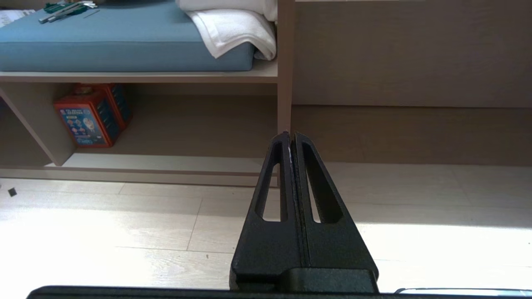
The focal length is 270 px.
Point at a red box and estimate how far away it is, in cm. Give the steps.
Position in the image: (84, 109)
Edges: (77, 94), (99, 147)
Apparent size = √((99 − 77)² + (147 − 94)²) = 57 px
True size ≈ 19.8 cm
Depth = focal length × true size / apparent size = 270 × 19.8 / 57 = 93.8 cm
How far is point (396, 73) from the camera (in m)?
1.179
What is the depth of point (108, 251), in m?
0.800
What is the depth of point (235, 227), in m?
0.850
